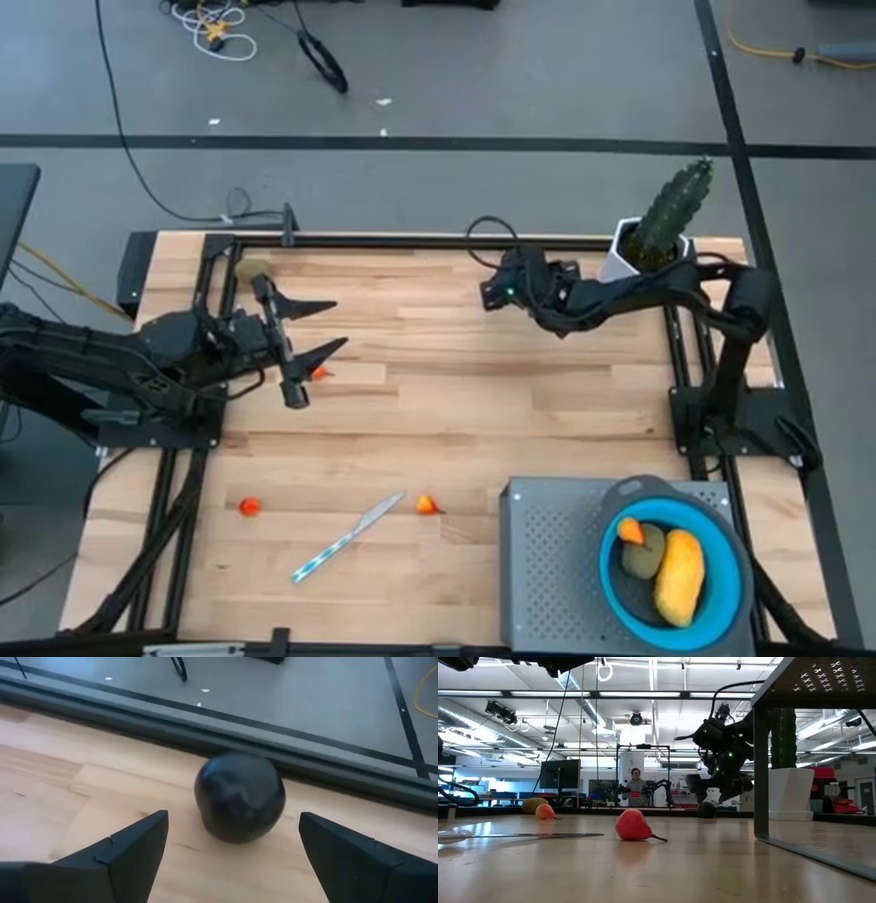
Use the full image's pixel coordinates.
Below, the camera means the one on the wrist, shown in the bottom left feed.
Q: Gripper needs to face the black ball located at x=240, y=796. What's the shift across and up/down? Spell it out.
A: two millimetres to the right / five millimetres up
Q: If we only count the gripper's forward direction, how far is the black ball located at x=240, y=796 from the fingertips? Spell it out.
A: fifteen millimetres
